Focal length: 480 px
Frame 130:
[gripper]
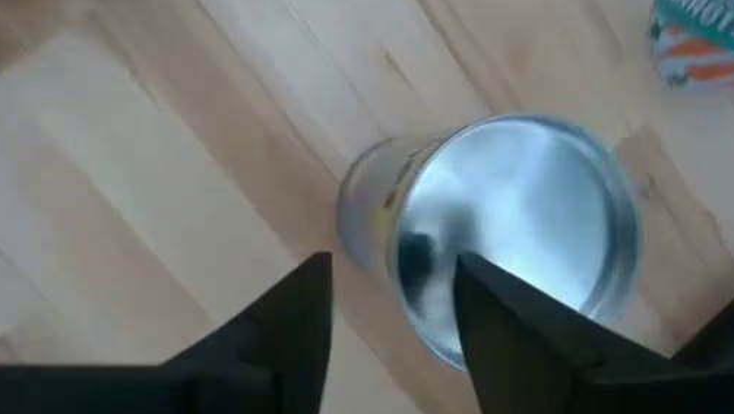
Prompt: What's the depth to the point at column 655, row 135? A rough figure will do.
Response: about 23 centimetres

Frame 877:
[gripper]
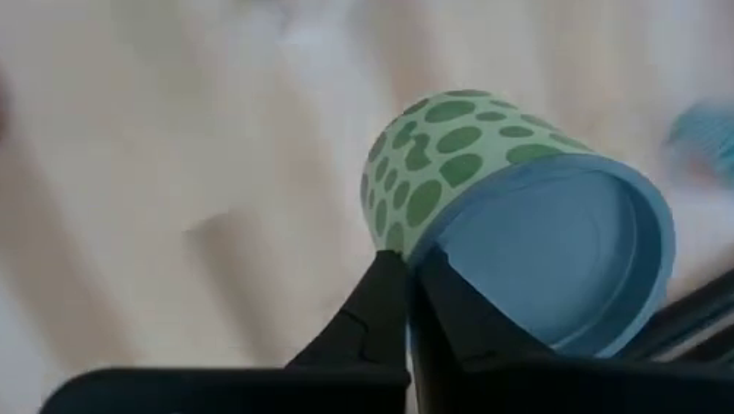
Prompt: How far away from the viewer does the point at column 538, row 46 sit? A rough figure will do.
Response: about 30 centimetres

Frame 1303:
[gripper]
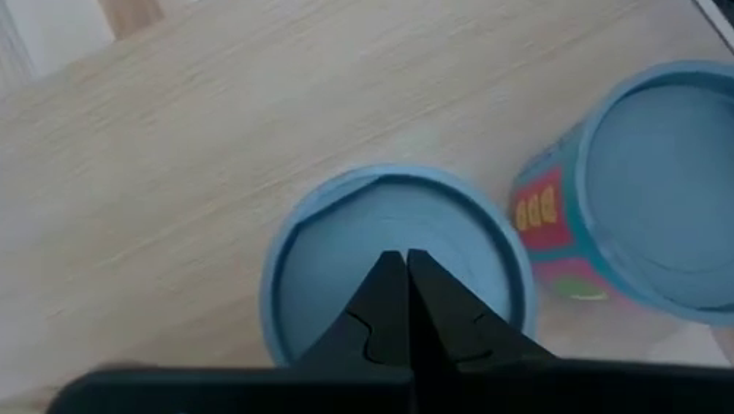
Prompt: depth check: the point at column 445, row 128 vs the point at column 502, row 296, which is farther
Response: the point at column 445, row 128

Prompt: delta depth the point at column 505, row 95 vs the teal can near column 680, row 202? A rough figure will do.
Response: about 6 centimetres

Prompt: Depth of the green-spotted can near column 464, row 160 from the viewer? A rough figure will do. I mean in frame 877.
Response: about 11 centimetres

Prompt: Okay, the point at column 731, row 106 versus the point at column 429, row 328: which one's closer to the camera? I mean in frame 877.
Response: the point at column 429, row 328

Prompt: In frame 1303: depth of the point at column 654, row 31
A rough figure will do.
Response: about 18 centimetres

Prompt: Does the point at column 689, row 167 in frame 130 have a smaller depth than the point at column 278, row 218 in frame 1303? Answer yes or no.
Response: no

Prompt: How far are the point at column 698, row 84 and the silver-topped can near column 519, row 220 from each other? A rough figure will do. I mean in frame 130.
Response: about 18 centimetres

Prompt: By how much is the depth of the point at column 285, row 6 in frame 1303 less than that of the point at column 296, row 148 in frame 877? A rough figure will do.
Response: 7 centimetres

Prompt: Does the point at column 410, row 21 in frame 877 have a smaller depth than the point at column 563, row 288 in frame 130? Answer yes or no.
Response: no

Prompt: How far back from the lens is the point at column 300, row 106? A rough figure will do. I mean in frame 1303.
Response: about 18 centimetres

